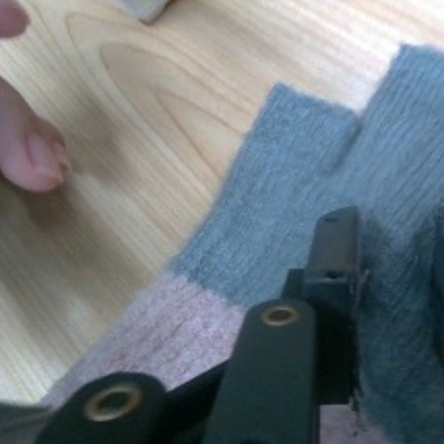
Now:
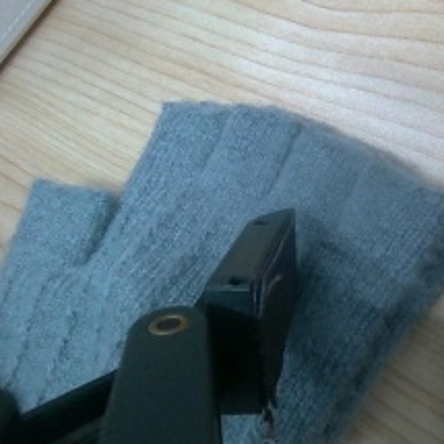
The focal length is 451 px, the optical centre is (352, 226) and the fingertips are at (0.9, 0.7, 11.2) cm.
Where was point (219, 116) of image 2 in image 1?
out of view
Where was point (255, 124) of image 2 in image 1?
out of view
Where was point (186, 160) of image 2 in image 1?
[431, 100]
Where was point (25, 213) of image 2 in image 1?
[265, 114]
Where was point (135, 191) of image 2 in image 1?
[378, 118]
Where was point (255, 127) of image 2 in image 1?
out of view
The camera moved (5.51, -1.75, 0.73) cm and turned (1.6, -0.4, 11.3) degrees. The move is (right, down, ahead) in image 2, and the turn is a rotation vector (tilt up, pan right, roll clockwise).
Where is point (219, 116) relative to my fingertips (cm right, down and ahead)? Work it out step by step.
In image 1: out of view, so can't triangulate
Depth ≈ 12.1 cm
Right of the camera = (x − centre x) × depth ÷ focal length = (219 − 352) × 12.1 ÷ 451 = -3.6 cm
Down from the camera = (y − centre y) × depth ÷ focal length = (116 − 226) × 12.1 ÷ 451 = -3.0 cm
Offset = (right, down, depth) − fingertips = (-3.6, -3.0, 12.1) − (0.9, 0.7, 11.2) = (-4.5, -3.7, 0.9) cm
Between the fingers? no
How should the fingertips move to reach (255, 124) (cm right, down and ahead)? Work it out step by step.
In image 1: out of view, so can't triangulate
Depth ≈ 11.5 cm
Right of the camera = (x − centre x) × depth ÷ focal length = (255 − 352) × 11.5 ÷ 451 = -2.5 cm
Down from the camera = (y − centre y) × depth ÷ focal length = (124 − 226) × 11.5 ÷ 451 = -2.6 cm
Offset = (right, down, depth) − fingertips = (-2.5, -2.6, 11.5) − (0.9, 0.7, 11.2) = (-3.4, -3.3, 0.3) cm
Between the fingers? no
